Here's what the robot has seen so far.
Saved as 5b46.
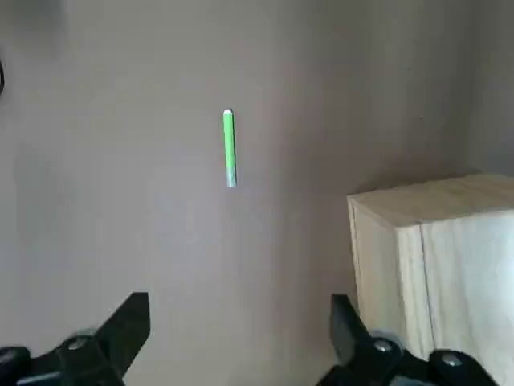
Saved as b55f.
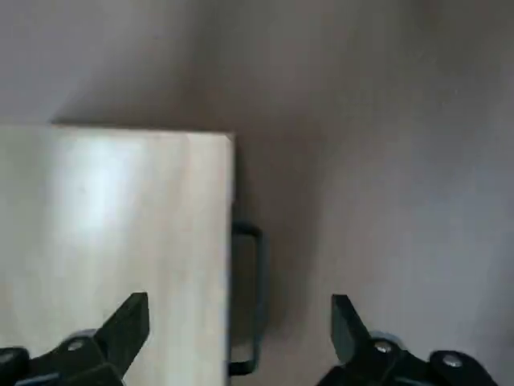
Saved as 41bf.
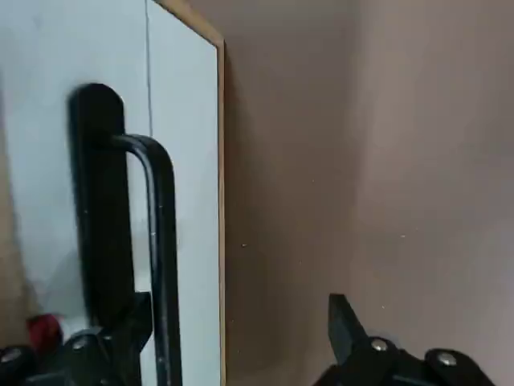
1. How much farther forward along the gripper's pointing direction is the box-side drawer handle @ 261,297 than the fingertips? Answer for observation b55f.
approximately 31.7 centimeters
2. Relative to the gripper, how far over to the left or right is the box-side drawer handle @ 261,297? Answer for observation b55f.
right 0.8 centimeters
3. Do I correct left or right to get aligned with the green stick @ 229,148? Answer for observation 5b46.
left
